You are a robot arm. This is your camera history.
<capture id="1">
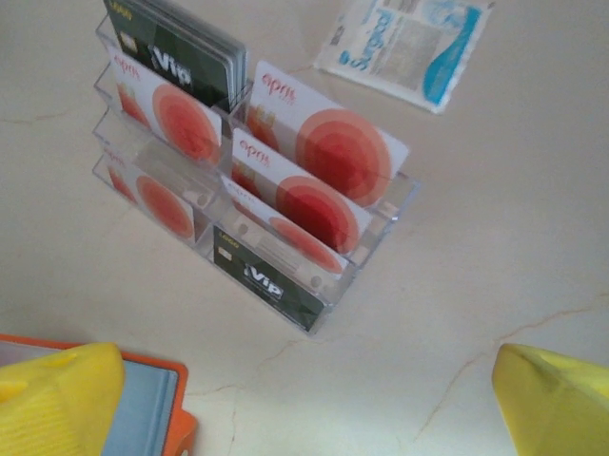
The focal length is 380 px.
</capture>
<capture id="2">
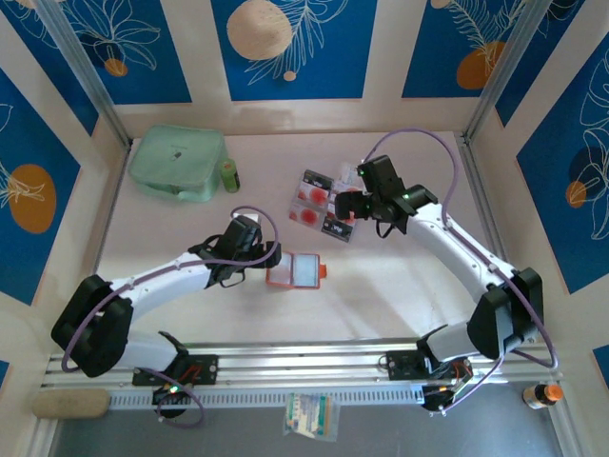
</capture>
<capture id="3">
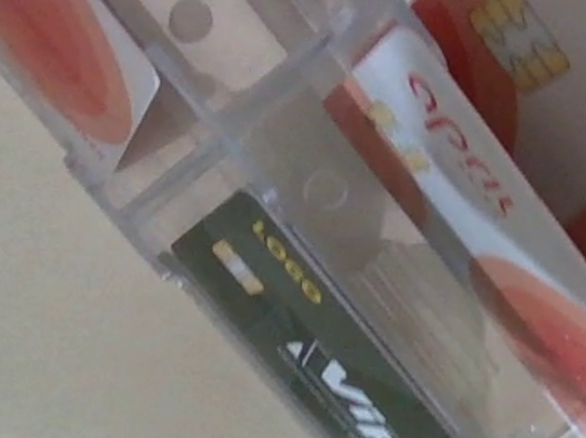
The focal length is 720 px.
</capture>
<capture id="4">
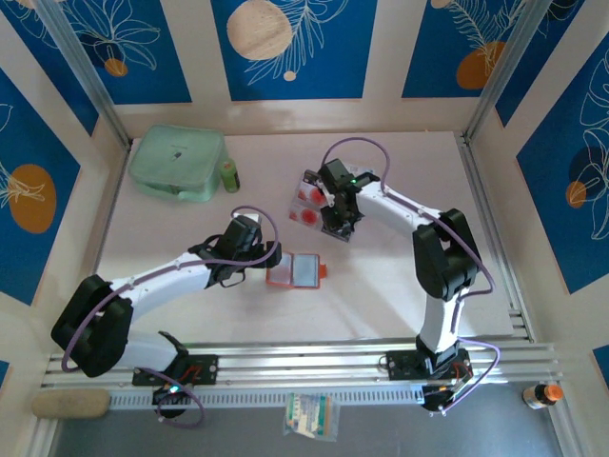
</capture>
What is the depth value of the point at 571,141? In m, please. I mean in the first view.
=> 0.266
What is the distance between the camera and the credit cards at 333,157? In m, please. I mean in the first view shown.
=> 0.187
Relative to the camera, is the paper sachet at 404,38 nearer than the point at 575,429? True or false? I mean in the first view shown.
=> False.
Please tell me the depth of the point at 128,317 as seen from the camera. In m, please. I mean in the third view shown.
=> 0.155
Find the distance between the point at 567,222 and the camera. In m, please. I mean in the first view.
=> 0.257
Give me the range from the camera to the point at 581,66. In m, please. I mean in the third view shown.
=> 0.072
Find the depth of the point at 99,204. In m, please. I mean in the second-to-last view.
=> 0.151
